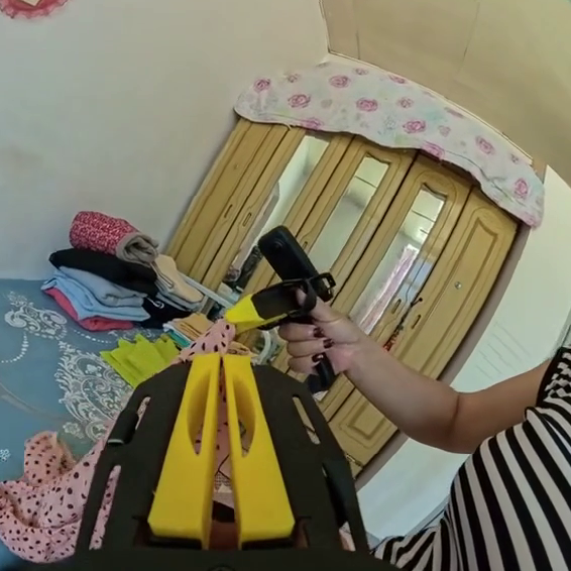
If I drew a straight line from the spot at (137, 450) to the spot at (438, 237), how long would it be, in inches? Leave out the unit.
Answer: 70.2
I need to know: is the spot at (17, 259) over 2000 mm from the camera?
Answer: No
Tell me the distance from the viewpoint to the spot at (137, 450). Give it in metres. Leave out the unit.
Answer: 0.062
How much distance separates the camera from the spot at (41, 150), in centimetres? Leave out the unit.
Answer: 75.1
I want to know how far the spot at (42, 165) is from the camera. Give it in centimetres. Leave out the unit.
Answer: 78.1
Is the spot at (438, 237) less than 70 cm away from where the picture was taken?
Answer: No
